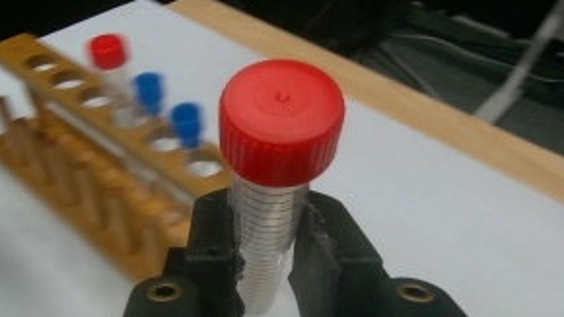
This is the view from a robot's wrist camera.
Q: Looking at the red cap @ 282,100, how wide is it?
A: About 16 mm across.
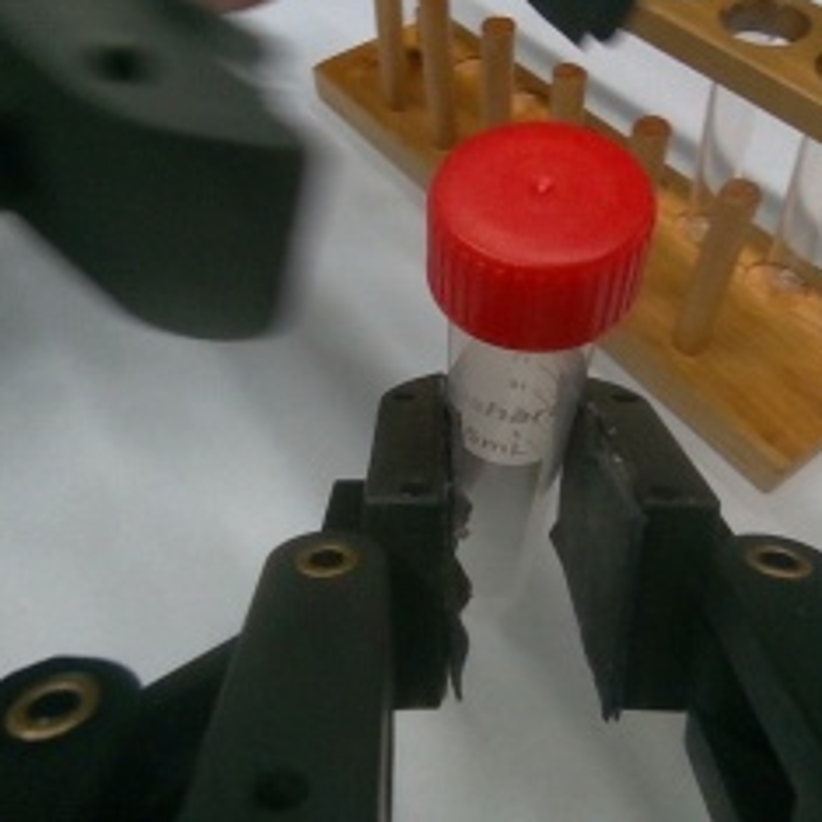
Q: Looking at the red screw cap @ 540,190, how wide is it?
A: About 16 mm across.
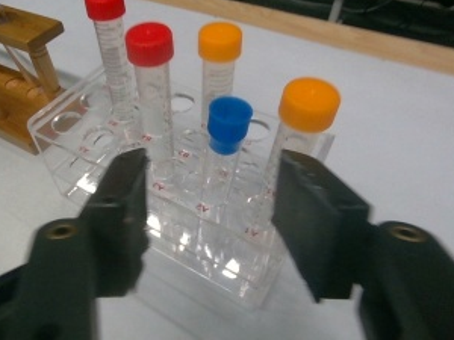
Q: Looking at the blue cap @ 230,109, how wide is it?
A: About 14 mm across.
